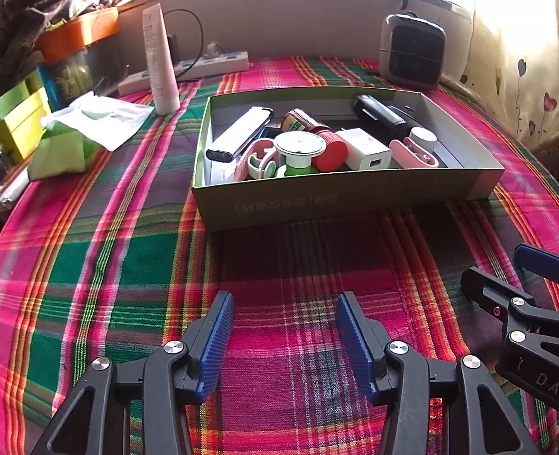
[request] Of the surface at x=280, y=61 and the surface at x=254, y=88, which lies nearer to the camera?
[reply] the surface at x=254, y=88
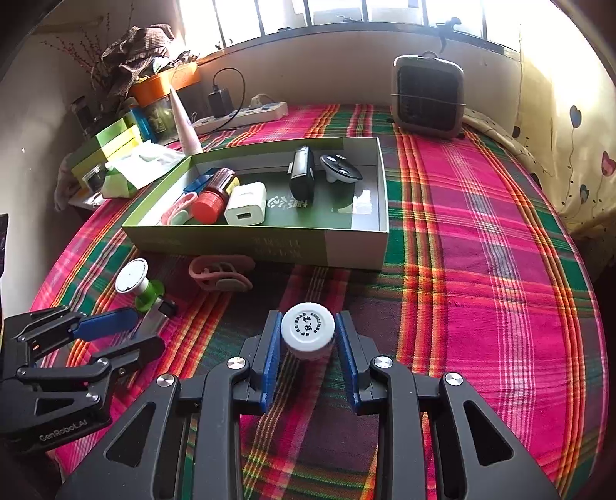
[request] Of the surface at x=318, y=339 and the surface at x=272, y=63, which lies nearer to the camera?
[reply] the surface at x=318, y=339
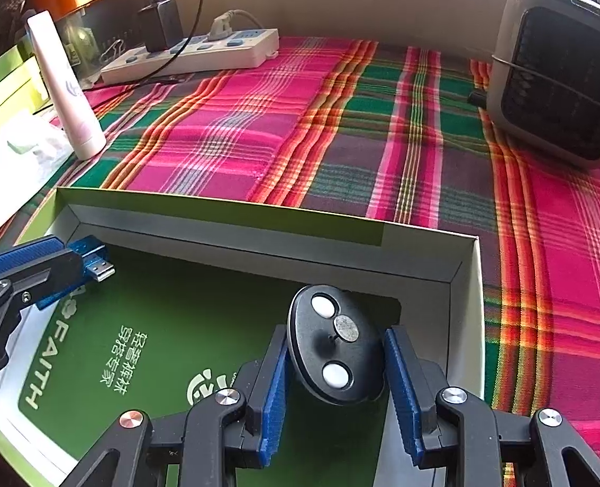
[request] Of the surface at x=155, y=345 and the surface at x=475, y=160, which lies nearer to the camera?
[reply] the surface at x=155, y=345
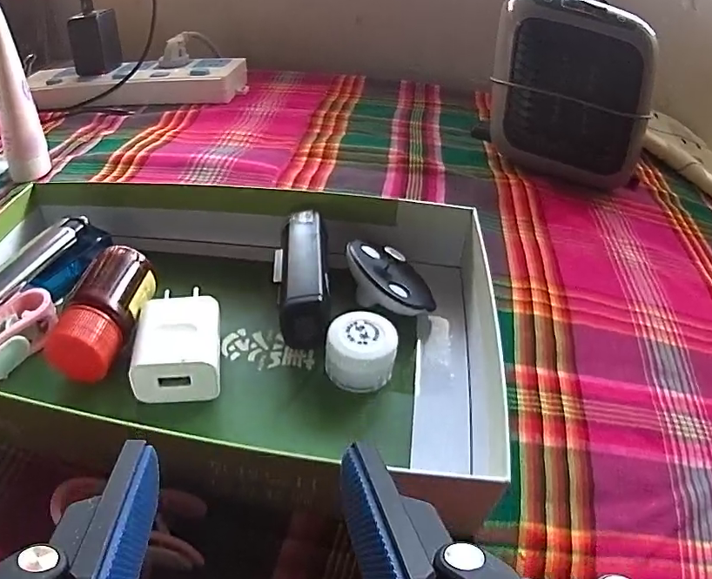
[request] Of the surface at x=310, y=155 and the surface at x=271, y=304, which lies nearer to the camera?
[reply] the surface at x=271, y=304
